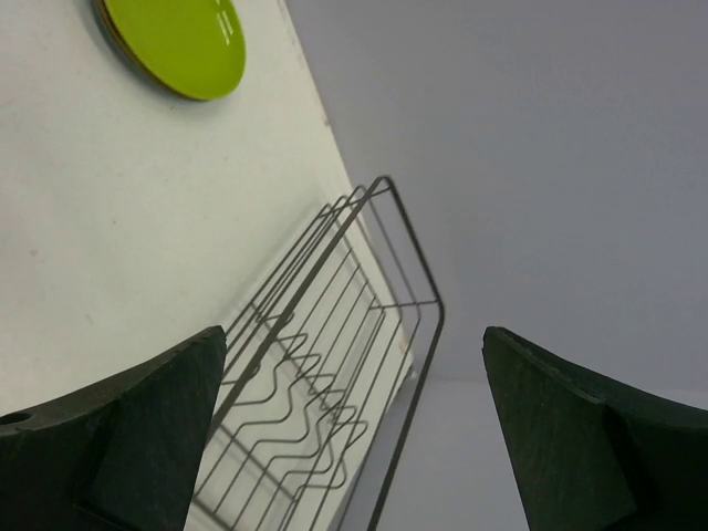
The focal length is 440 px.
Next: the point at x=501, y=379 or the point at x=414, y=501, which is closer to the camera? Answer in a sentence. The point at x=501, y=379 and the point at x=414, y=501 differ in depth, and the closer of them is the point at x=501, y=379.
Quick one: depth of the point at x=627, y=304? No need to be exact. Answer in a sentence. The point at x=627, y=304 appears at a camera distance of 59 cm.
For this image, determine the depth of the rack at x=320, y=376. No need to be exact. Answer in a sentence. The z-distance from the camera to the rack at x=320, y=376 is 56 cm.
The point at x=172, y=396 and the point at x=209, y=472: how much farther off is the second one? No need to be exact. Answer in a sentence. From the camera, the point at x=209, y=472 is more distant than the point at x=172, y=396 by 31 cm.
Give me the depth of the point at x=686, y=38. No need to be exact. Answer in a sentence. The z-distance from the camera to the point at x=686, y=38 is 42 cm.
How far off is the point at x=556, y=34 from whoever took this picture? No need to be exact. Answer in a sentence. From where the picture was taken, the point at x=556, y=34 is about 47 cm away.
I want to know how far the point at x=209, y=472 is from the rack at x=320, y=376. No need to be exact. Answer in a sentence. The point at x=209, y=472 and the rack at x=320, y=376 are 19 cm apart.
